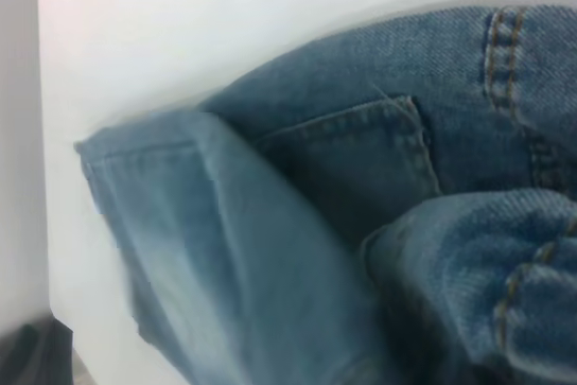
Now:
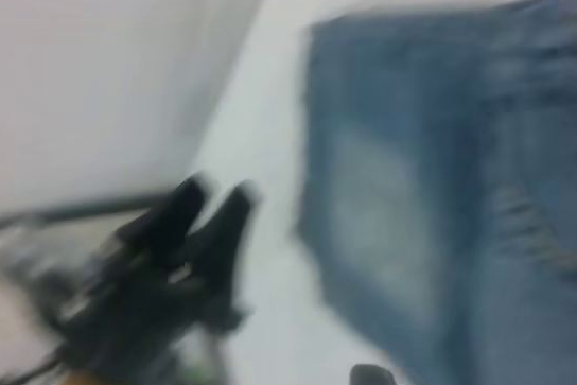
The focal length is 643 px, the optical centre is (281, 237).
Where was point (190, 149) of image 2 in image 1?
[46, 274]
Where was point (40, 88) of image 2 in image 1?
out of view
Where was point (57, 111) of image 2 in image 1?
out of view
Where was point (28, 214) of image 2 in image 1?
out of view
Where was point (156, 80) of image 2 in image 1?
out of view
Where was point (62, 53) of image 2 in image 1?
out of view
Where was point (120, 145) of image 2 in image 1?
out of view
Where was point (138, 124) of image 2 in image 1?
out of view
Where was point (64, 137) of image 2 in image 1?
out of view
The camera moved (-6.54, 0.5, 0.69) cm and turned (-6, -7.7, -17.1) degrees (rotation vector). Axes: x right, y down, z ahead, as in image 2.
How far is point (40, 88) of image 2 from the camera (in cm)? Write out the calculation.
Same point in image 1: out of view, so can't triangulate
Depth: about 73.1 cm
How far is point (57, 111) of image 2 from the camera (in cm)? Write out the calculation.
Same point in image 1: out of view, so can't triangulate
Depth: about 78.9 cm
